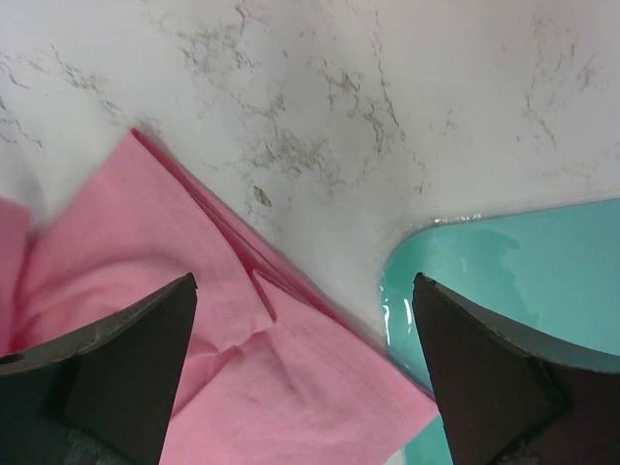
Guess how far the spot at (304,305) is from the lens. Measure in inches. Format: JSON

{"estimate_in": 8.2}

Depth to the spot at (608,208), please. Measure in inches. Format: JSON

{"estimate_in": 7.2}

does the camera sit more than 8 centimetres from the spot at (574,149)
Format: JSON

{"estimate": true}

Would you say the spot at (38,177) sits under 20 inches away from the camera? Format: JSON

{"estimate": true}

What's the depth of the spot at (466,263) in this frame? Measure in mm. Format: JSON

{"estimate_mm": 195}

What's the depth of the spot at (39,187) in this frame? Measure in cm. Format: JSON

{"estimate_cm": 22.6}

